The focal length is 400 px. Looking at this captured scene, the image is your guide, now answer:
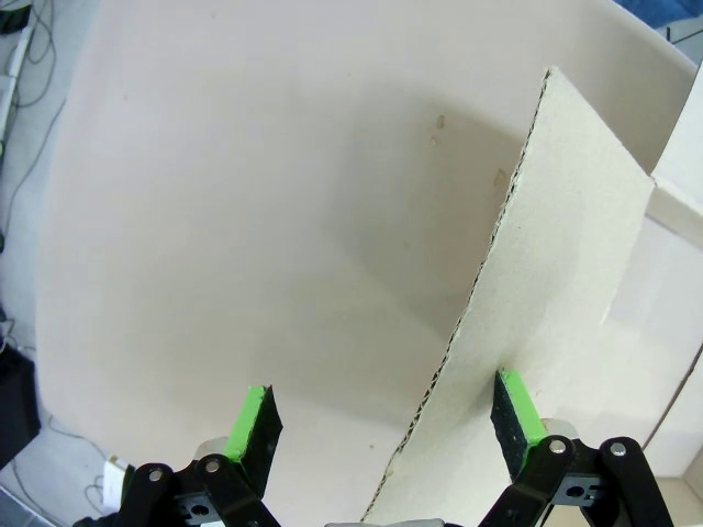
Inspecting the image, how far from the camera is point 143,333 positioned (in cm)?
32.1

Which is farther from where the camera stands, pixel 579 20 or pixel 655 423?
pixel 655 423

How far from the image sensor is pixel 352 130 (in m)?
0.269

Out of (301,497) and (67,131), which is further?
(301,497)

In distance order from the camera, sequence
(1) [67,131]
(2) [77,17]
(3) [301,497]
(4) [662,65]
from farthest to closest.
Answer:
(2) [77,17] > (3) [301,497] > (1) [67,131] > (4) [662,65]

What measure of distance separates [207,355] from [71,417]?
0.747ft

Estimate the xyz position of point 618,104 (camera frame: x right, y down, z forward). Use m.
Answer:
(0.212, -0.131, 0.247)

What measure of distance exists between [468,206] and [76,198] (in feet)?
1.094

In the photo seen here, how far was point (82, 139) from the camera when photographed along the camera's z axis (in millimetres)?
283

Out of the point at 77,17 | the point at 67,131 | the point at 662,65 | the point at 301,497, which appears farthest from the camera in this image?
the point at 77,17

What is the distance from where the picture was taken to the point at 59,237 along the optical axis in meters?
0.306

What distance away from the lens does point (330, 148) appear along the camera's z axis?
273 millimetres

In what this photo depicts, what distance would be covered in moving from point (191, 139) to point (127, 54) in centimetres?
10.5

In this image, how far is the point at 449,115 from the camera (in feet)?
0.858

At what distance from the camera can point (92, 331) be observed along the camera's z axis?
1.070ft

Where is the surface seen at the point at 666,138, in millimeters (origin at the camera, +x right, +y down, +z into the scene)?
(265, -110, 248)

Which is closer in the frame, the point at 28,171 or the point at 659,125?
the point at 659,125

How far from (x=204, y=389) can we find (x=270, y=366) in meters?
0.071

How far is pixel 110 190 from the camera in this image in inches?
11.49

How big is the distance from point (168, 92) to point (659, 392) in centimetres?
52.2

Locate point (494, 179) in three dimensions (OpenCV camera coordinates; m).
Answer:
(0.103, -0.065, 0.270)

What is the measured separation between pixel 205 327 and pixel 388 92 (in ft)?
0.764

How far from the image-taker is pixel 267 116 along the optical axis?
0.887 feet
